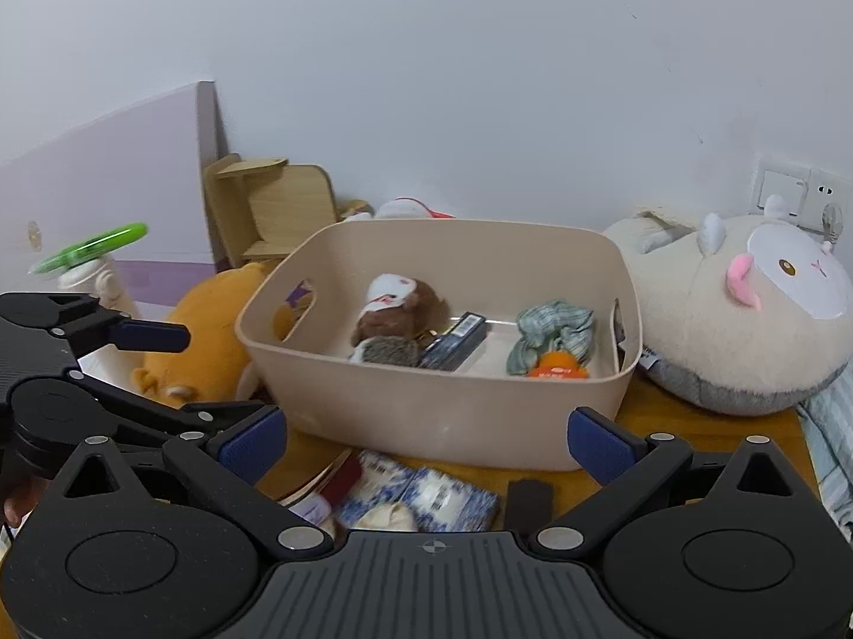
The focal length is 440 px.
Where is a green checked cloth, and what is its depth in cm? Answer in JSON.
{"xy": [554, 325], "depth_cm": 38.6}
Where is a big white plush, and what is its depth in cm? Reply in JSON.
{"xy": [750, 312], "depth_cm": 27.0}
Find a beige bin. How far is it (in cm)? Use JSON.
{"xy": [472, 415], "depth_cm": 27.4}
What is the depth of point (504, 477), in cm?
32.1
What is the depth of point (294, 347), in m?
0.393
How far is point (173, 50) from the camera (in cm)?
53.5
